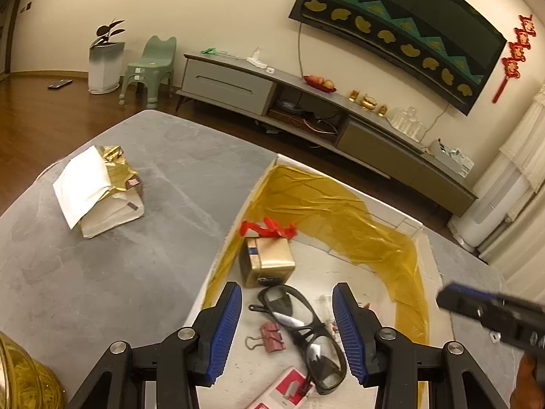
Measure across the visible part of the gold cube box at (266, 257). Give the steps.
Actual size ~ 5.7 cm
Edges: (265, 237), (269, 286)
Size in pixels = sqrt((269 - 265)**2 + (286 - 237)**2) = 49 px
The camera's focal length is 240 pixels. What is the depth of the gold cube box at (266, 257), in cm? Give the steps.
Distance = focal length * actual size / size in pixels = 240 * 5.7 / 49 = 27.9 cm
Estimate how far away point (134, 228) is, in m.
0.272
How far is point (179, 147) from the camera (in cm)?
42.2
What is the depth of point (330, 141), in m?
1.437
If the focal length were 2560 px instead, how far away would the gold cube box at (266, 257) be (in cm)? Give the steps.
Distance = focal length * actual size / size in pixels = 2560 * 5.7 / 49 = 297.8 cm
